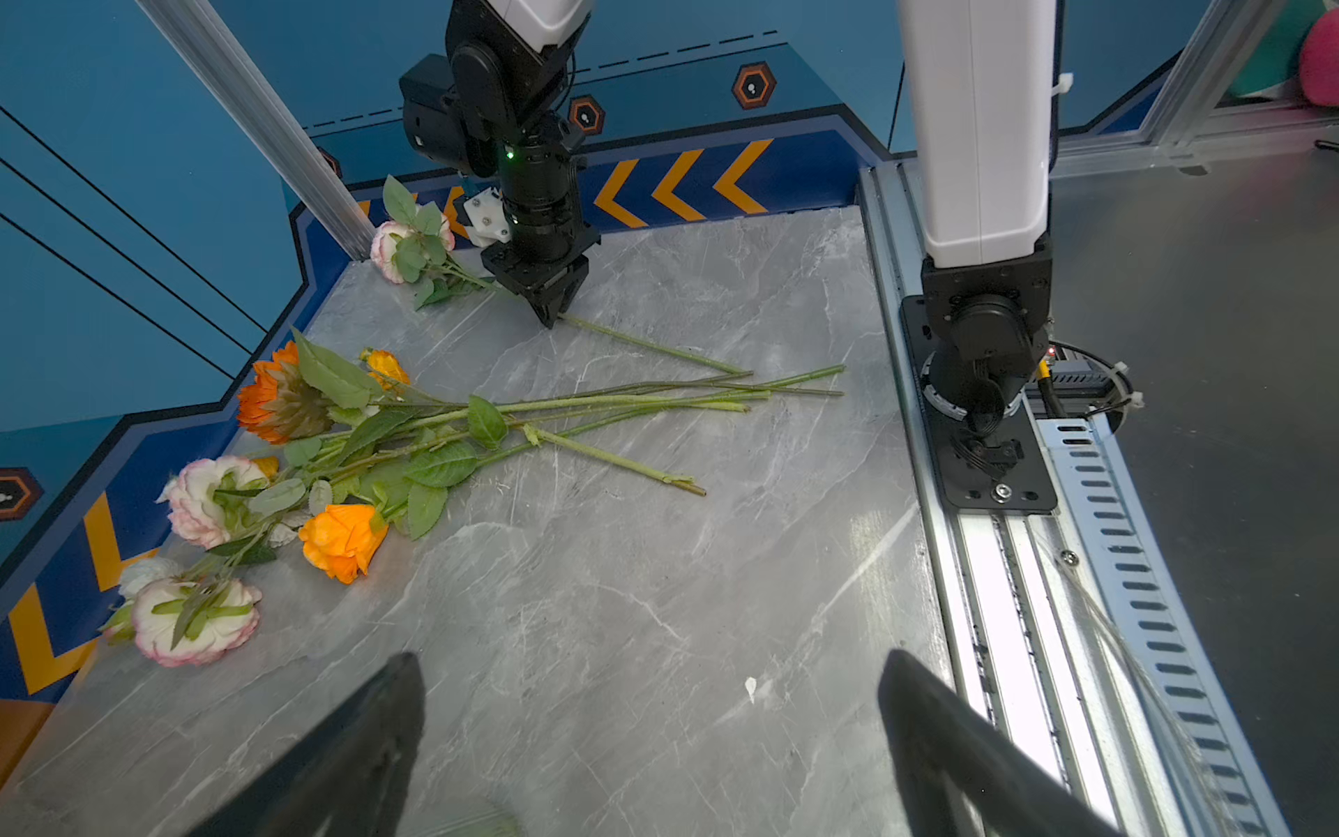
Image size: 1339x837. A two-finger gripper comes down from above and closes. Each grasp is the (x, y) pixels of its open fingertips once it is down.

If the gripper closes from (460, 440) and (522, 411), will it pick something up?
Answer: Yes

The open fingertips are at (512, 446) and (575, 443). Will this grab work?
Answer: No

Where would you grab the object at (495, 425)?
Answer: [[469, 452], [515, 413]]

